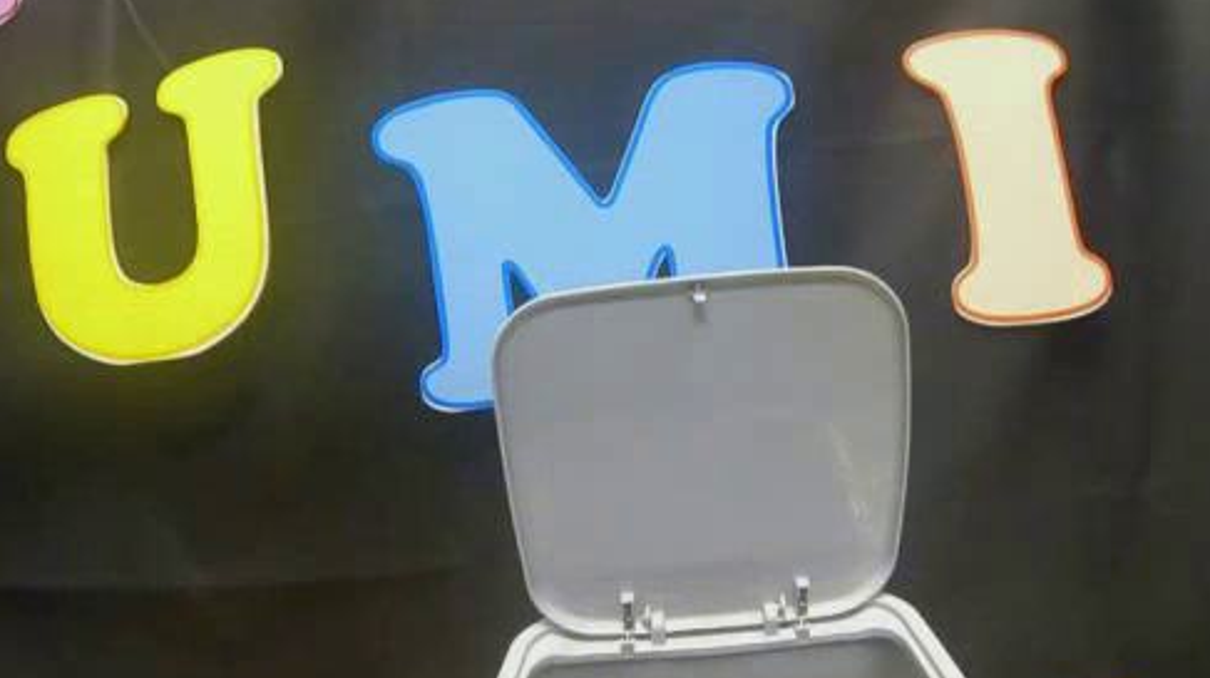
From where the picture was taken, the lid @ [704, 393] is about 34 cm away.
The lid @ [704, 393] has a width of 19 cm.
